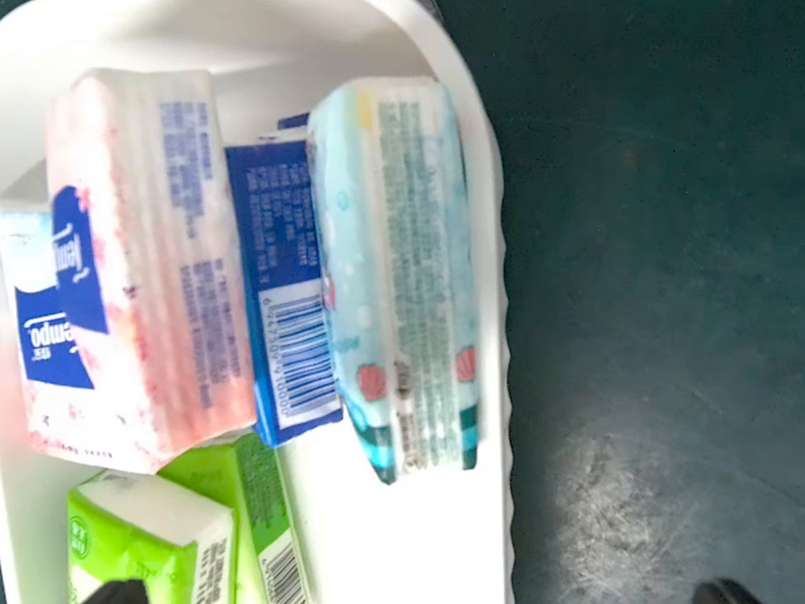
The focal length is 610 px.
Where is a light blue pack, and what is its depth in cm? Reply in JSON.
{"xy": [383, 131], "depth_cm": 11.4}
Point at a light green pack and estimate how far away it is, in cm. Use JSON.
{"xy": [234, 473], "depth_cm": 20.7}
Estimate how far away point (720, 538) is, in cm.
18.5
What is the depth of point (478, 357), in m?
0.131
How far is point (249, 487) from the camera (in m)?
0.211
